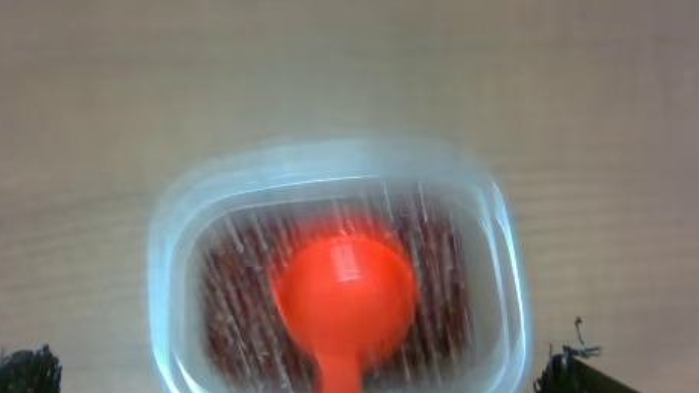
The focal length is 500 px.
| larger camera distance the surface at (232,197) or the surface at (619,364) | The surface at (619,364) |
| larger camera distance the surface at (445,104) or the surface at (95,357) | The surface at (445,104) |
| depth reading for the surface at (434,108) | 30.3 cm |
| depth at the surface at (553,118) | 30.4 cm |
| line length the surface at (232,197) to the surface at (553,118) | 19.5 cm |
| depth to the surface at (550,5) | 32.1 cm |
| the surface at (619,364) to the surface at (95,357) dist | 28.5 cm |
